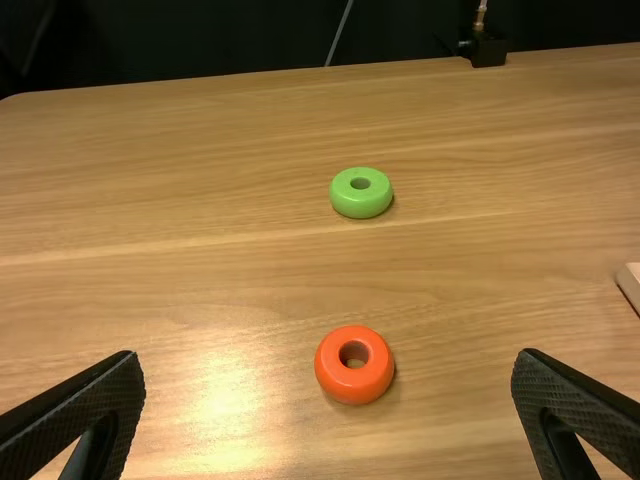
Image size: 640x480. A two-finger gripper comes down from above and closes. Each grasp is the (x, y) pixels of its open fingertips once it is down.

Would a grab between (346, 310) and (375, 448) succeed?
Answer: Yes

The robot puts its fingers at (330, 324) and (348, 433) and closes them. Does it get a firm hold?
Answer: Yes

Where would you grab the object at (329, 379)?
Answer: [[296, 369], [411, 373]]

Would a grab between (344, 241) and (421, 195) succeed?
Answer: No

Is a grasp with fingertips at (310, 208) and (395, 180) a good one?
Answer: Yes

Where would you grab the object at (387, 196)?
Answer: [[317, 198], [404, 199]]

